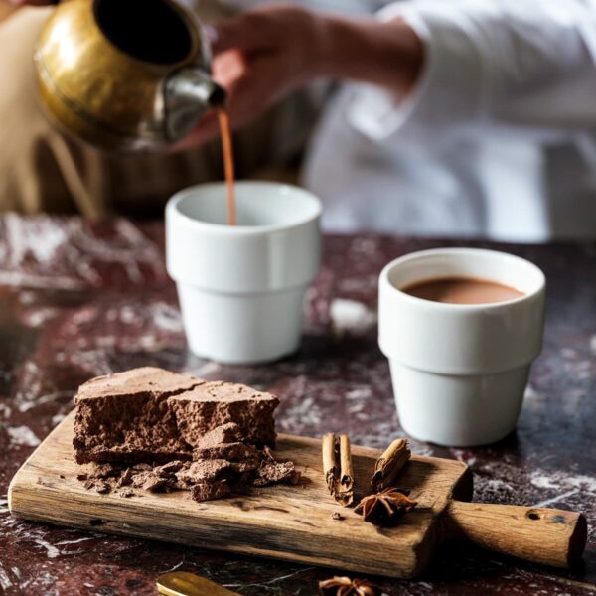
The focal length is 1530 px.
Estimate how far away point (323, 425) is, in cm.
78.6
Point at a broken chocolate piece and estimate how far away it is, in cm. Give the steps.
Pixel: (175, 434)
Edges: (75, 424), (292, 464)
Size in pixels = √((292 − 75)² + (464 − 424)²) = 221 px
True size ≈ 10.2 cm
Distance from the camera = focal length × true size / size in pixels = 1530 × 10.2 / 221 = 70.6 cm
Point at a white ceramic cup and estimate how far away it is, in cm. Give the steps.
Pixel: (460, 346)
Edges: (454, 445), (466, 248)
Size in pixels = √((466 − 454)² + (445 − 248)²) = 197 px
True size ≈ 9.7 cm
Distance from the camera = focal length × true size / size in pixels = 1530 × 9.7 / 197 = 75.3 cm
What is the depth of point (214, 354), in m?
0.877
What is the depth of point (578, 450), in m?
0.757
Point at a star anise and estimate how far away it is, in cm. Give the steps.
Pixel: (384, 507)
Edges: (356, 512), (414, 501)
Size in pixels = √((414 − 356)² + (512 − 501)²) = 59 px
True size ≈ 2.6 cm
Distance from the camera = focal length × true size / size in pixels = 1530 × 2.6 / 59 = 67.4 cm
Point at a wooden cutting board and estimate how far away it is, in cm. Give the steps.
Pixel: (302, 514)
Edges: (8, 494), (584, 533)
Size in pixels = √((584 − 8)² + (533 − 494)²) = 577 px
True size ≈ 25.3 cm
Distance from the camera = focal length × true size / size in pixels = 1530 × 25.3 / 577 = 67.1 cm
